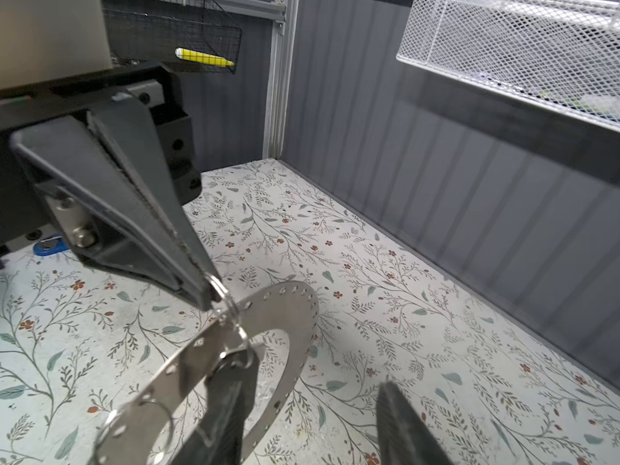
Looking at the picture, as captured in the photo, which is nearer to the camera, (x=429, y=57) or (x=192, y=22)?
(x=429, y=57)

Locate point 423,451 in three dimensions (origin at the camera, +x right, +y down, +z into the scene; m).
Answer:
(0.025, 0.046, 0.066)

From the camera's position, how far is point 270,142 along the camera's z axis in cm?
95.9

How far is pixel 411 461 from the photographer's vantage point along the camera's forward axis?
0.224ft

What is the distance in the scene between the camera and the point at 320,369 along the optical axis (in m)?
0.435

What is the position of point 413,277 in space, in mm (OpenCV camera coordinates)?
(217, 88, 621)

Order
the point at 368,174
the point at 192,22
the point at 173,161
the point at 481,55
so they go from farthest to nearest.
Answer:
the point at 368,174 → the point at 192,22 → the point at 481,55 → the point at 173,161

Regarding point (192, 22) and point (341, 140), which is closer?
point (192, 22)

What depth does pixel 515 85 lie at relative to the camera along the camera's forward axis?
41.3 centimetres

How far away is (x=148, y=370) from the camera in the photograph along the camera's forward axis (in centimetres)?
39.4

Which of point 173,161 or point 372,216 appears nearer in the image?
point 173,161

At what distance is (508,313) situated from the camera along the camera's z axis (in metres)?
0.612

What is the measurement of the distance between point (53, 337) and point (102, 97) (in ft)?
1.409

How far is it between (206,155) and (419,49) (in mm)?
593

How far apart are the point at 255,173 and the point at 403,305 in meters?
0.531

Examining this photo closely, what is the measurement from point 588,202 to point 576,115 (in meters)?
0.183

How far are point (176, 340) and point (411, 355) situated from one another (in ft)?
1.182

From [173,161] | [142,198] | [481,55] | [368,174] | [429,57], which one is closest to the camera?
[142,198]

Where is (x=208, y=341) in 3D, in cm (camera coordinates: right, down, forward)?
(-3.6, 3.6, 10.6)

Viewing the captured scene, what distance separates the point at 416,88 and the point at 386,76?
8.0 centimetres

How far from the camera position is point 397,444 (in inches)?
3.08

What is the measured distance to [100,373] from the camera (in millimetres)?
380

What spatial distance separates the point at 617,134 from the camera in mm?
424
